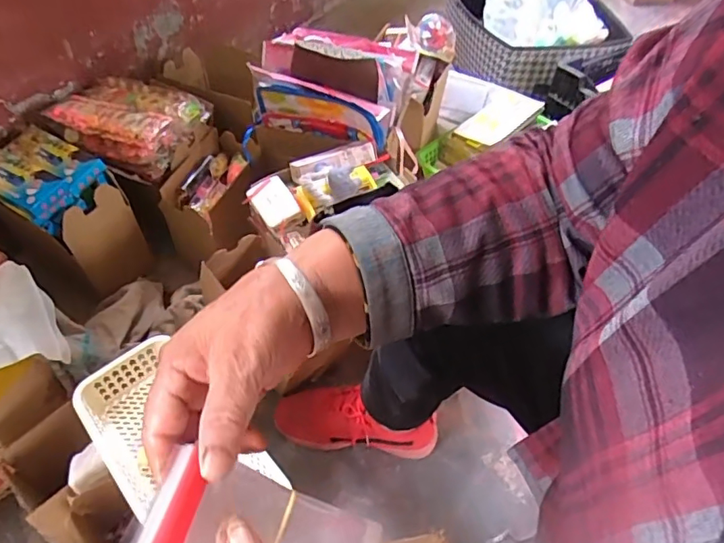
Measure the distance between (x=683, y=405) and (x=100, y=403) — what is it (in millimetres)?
588

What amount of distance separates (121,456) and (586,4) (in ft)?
4.478

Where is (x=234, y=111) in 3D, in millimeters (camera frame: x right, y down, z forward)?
(-252, -316, 1018)

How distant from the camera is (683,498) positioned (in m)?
0.209

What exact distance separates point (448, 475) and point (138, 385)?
449 mm

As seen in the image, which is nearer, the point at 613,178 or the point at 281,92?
the point at 613,178

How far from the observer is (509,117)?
1.098 metres

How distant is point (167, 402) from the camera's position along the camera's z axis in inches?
10.19

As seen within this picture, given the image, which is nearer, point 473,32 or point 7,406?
point 7,406

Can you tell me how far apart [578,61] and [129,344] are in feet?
3.603

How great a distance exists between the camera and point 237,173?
0.922m

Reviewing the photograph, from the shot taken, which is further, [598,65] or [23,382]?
[598,65]

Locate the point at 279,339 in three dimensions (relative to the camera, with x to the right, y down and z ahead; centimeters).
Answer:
(-4.3, 3.5, 26.6)

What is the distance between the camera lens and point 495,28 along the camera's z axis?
137.3 centimetres

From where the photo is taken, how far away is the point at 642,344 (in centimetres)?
25.3

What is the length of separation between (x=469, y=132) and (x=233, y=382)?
933 millimetres

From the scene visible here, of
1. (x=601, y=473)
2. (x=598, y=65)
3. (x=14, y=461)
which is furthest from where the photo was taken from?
(x=598, y=65)

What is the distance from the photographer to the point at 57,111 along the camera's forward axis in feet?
2.906

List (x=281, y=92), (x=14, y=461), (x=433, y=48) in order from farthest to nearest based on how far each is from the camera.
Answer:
(x=433, y=48), (x=281, y=92), (x=14, y=461)

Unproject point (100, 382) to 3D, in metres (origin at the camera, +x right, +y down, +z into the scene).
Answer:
(-0.306, 0.130, 0.594)

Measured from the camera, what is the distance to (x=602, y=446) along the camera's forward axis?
26.6 centimetres

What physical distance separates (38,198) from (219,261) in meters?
0.297

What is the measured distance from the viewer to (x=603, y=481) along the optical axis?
260mm
